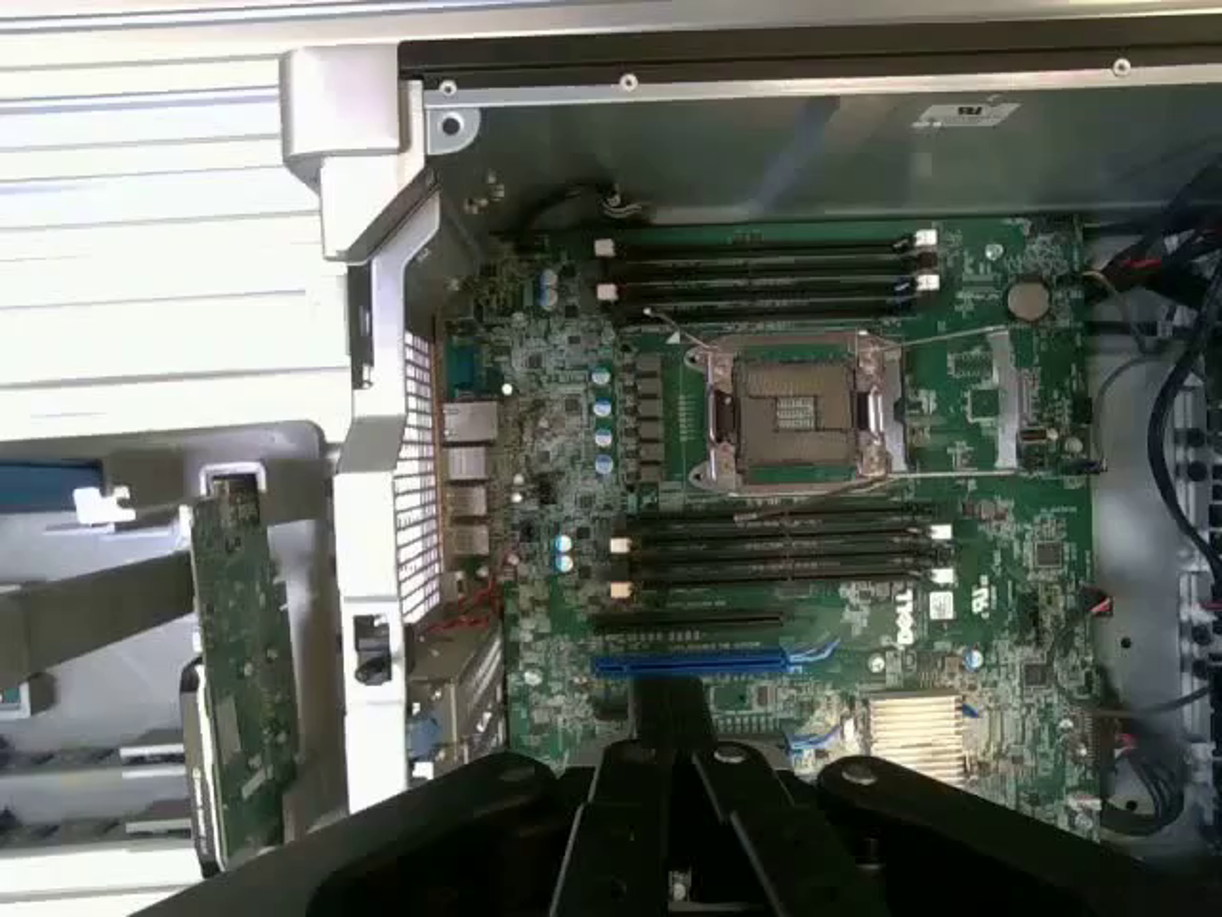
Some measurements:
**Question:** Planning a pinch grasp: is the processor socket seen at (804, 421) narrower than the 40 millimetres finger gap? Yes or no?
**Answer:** no

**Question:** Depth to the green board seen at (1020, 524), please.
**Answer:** 35.6 centimetres

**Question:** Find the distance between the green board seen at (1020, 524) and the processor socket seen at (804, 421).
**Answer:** 11.5 centimetres

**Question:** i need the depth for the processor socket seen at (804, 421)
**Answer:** 35.5 centimetres

